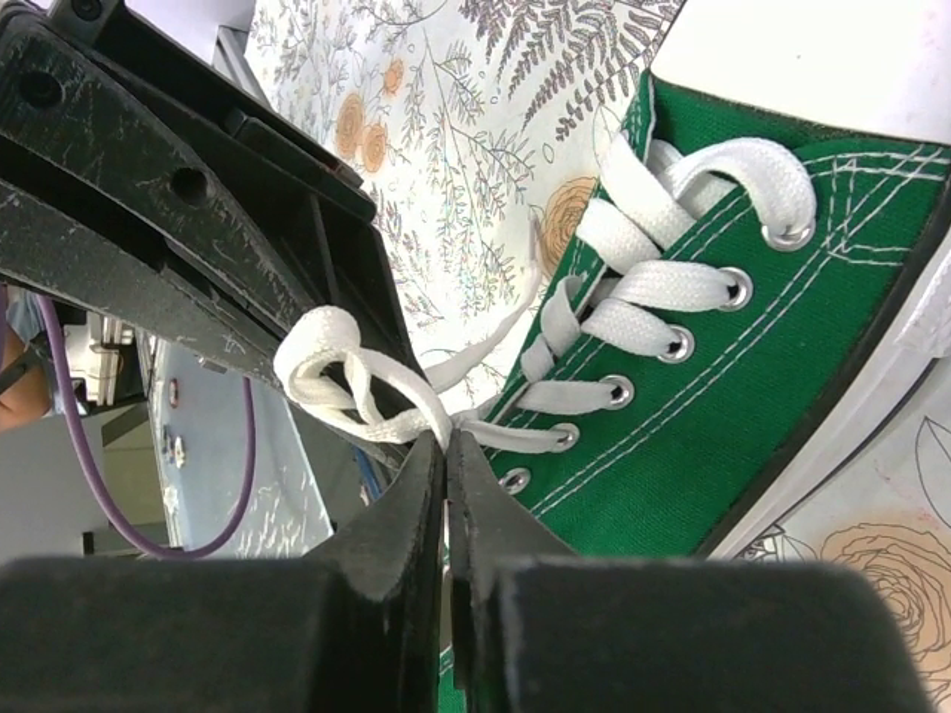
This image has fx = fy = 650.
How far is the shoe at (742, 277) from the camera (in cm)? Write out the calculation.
Real size ≈ 8.9 cm
Edges: (622, 132), (871, 433)
Size in the image = √((871 − 622)² + (433 − 132)²) = 391 px
Distance from the camera = focal length × real size ÷ size in the image = 650 × 8.9 ÷ 391 = 14.8 cm
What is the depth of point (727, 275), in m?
0.140
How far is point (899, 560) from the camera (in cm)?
14.7
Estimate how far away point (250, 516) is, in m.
0.532
